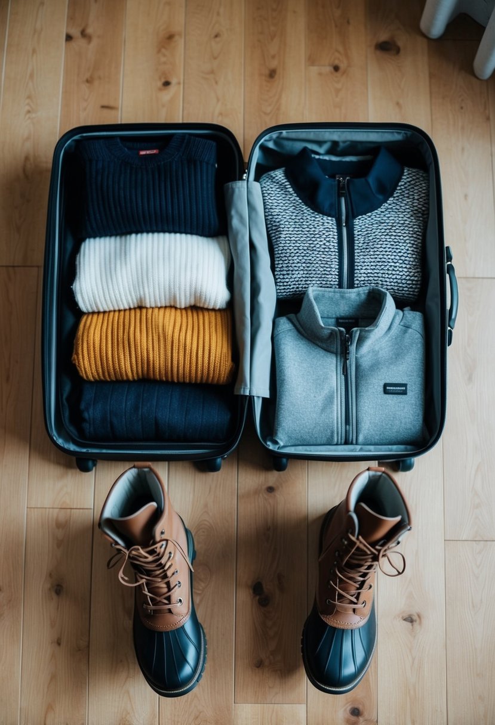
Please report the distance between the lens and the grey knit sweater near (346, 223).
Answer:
Approximately 5.4 feet.
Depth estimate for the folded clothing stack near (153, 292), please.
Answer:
The camera is 5.2 feet from the folded clothing stack near (153, 292).
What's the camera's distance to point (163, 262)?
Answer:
5.2 feet or so.
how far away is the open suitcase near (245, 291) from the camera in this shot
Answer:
Around 5.3 feet.
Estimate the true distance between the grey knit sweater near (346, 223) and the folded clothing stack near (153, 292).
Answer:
1.2 feet
